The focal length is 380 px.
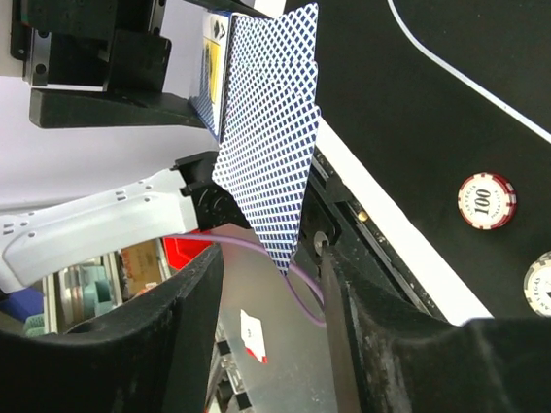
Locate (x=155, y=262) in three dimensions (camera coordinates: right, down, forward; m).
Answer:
(-0.718, 0.339, 2.319)

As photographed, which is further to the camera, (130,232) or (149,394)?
(130,232)

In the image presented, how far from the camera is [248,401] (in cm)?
75.4

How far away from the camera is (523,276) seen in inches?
9.97

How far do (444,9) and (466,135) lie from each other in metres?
0.098

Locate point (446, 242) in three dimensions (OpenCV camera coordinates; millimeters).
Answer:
(139, 29, 305)

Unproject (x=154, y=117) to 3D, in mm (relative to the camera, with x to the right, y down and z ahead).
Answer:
(-76, -56, 241)

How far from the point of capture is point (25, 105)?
0.571m

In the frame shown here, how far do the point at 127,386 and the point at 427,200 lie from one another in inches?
11.80

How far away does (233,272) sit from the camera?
2.468ft

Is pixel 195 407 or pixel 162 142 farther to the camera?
pixel 162 142

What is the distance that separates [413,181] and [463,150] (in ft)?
0.180

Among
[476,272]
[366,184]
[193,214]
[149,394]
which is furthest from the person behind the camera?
[193,214]

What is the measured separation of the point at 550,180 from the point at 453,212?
0.247ft

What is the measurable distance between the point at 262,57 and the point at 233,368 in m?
0.780

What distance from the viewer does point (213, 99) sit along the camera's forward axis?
0.689 ft

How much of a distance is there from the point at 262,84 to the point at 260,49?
14mm

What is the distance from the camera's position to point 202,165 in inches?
17.05

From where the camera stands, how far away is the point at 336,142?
16.47 inches

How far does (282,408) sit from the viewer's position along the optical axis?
0.621 metres

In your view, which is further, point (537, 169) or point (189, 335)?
point (537, 169)

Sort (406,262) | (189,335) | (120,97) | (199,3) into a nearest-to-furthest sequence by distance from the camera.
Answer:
(189,335) < (199,3) < (120,97) < (406,262)

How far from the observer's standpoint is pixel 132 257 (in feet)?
7.678
